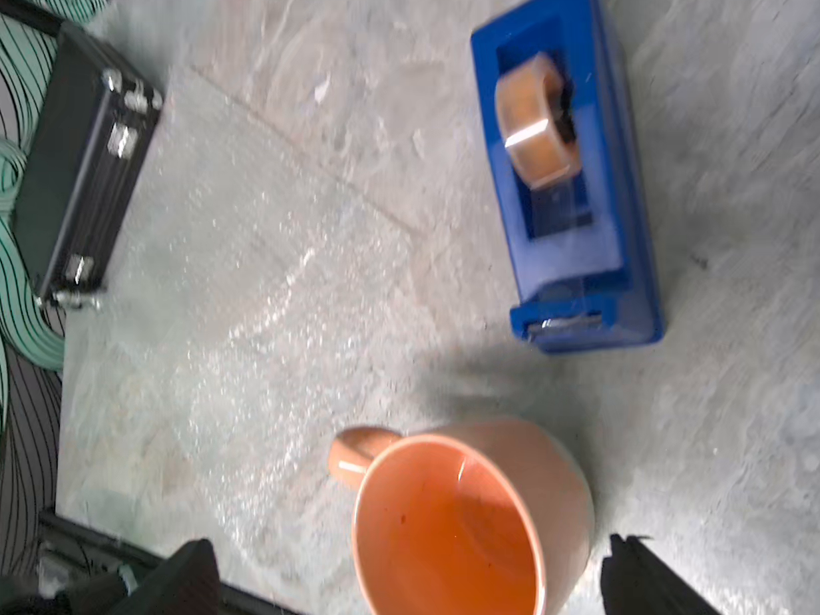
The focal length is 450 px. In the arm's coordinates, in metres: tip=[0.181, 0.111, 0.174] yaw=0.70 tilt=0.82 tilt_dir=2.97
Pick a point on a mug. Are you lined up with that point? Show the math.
Mug: pixel (454, 558)
Going straight down, the gripper lands at: (546, 478)
Gap right in the image ≈ -0.064 m
Gap up in the image ≈ -0.054 m
Image right, in the arm's axes = (cos(yaw), sin(yaw)) = (cos(0.70), sin(0.70)) = (0.765, 0.644)
Image up, in the arm's axes = (-sin(yaw), cos(yaw)) = (-0.644, 0.765)
Move = gap right × image right + gap up × image up = -0.064 × (0.765, 0.644) + (-0.054) × (-0.644, 0.765) = (-0.014, -0.083) m
New position = tip + move = (0.181, 0.111) + (-0.014, -0.083) = (0.167, 0.028) m
Length of the move = √((-0.014)² + (-0.083)²) = 0.084 m
Lined up (within 0.02 m)? 0.084 ≥ 0.02, so no
